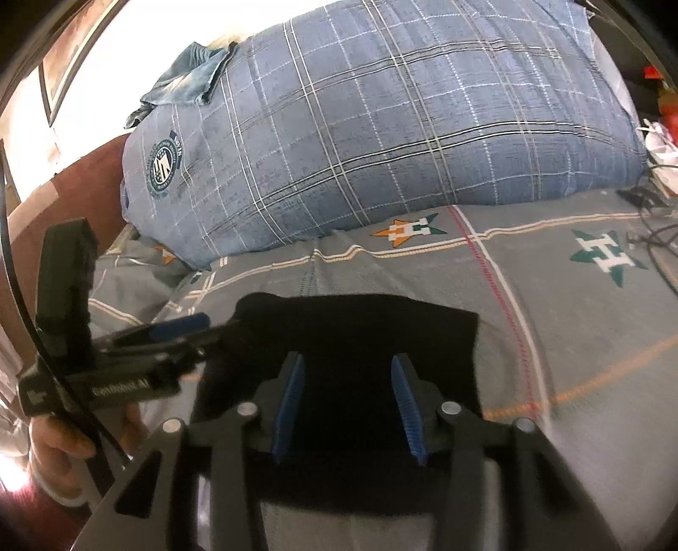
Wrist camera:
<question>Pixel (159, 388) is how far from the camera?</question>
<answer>Depth: 9.2 cm.</answer>
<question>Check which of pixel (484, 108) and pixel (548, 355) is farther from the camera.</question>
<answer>Pixel (484, 108) is deeper.</answer>
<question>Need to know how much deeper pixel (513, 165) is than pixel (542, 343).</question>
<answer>About 15.5 cm further away.</answer>
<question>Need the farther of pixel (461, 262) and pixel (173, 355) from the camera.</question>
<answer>Pixel (461, 262) lies farther out.</answer>
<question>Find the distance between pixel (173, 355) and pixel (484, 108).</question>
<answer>Best guess: 46.0 cm.</answer>
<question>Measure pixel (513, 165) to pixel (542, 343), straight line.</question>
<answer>About 30.4 cm, straight-line.</answer>
